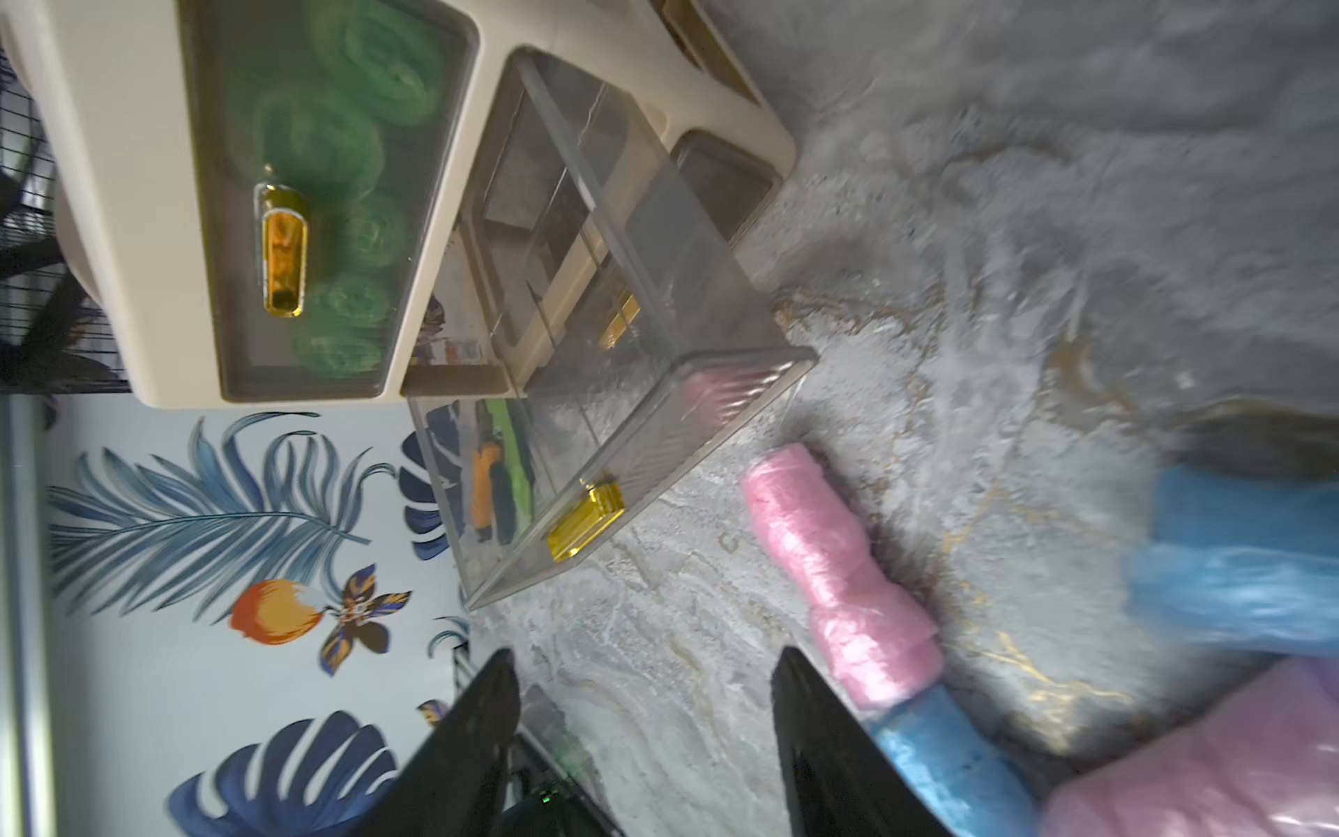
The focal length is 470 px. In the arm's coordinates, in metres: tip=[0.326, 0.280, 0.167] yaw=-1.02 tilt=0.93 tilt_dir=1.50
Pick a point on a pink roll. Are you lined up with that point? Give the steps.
Pink roll: at (834, 566)
Where the gripper would land if lowered straight down: (920, 543)
Error right in the picture ≈ -0.025 m
Error up in the picture ≈ -0.010 m
Picture right, in the arm's axes = (cos(yaw), sin(yaw)) = (cos(-1.02), sin(-1.02)) = (0.523, -0.852)
Picture up, in the arm's axes = (-sin(yaw), cos(yaw)) = (0.852, 0.523)
Move = error right × picture right + error up × picture up = -0.025 × (0.523, -0.852) + (-0.010) × (0.852, 0.523) = (-0.022, 0.016) m
Goal = tip + move = (0.326, 0.280) + (-0.022, 0.016) = (0.304, 0.296) m
Length of the move = √((-0.022)² + 0.016²) = 0.027 m
Lined up (within 0.02 m)? 0.027 ≥ 0.02, so no
